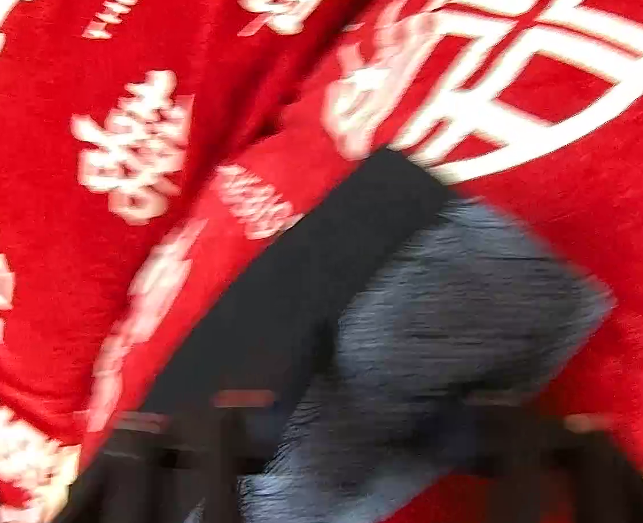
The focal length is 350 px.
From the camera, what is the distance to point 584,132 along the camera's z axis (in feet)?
0.333

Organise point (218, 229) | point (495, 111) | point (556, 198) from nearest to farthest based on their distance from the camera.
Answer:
point (556, 198) → point (495, 111) → point (218, 229)

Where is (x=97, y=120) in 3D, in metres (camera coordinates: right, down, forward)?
(-0.308, -0.178, 0.377)

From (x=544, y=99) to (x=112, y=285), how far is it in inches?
21.60

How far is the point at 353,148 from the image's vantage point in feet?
0.780

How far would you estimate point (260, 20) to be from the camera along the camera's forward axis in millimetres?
336

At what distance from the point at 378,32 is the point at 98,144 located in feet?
1.229

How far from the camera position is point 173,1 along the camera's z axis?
1.099ft

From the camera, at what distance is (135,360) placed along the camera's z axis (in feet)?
1.190

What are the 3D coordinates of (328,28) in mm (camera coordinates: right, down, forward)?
(1, -270, 348)

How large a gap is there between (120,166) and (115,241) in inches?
4.11

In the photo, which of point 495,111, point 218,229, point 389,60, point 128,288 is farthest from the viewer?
point 128,288

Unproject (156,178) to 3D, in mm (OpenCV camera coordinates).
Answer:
(-219, -103, 417)

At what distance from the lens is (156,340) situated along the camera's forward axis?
0.320 metres

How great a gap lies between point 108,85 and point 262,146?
24.7 cm

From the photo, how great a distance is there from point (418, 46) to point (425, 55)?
0.017 metres

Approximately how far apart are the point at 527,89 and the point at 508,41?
4.2cm

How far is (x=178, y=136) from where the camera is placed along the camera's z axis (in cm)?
40.1

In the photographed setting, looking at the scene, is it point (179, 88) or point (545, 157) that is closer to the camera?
point (545, 157)

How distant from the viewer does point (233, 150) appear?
417 mm

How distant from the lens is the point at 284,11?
13.04 inches

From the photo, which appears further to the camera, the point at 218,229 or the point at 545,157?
the point at 218,229
